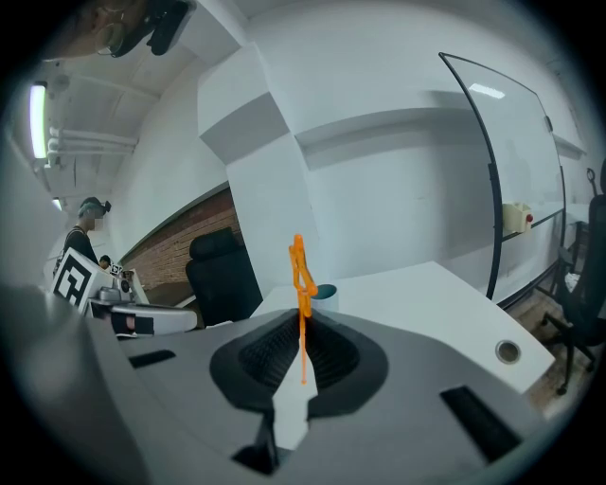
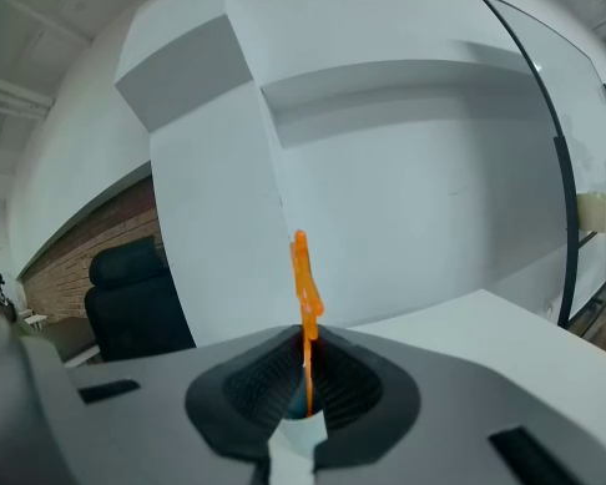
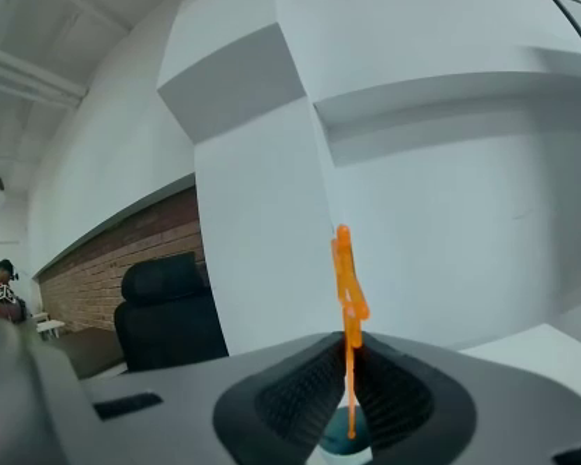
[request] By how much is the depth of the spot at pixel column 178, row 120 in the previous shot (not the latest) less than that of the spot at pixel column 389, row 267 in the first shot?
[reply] 29cm
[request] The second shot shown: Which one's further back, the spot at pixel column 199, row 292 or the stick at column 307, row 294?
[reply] The spot at pixel column 199, row 292
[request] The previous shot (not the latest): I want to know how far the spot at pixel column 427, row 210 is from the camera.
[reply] 57cm
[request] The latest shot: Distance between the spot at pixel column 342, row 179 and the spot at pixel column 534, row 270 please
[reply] 73cm
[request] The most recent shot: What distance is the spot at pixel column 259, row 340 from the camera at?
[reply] 58cm
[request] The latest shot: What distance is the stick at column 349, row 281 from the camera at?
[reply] 10cm
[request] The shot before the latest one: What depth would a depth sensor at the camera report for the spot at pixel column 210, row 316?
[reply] 52cm
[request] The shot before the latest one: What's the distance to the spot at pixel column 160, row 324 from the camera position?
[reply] 56cm
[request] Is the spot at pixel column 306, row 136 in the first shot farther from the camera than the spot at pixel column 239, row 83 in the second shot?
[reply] Yep
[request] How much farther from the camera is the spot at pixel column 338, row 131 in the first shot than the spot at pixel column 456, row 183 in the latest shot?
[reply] 11cm
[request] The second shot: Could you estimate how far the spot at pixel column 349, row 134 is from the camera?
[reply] 58cm
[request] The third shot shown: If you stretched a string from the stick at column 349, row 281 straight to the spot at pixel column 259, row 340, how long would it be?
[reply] 56cm
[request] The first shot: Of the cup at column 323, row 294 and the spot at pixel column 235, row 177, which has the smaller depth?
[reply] The cup at column 323, row 294
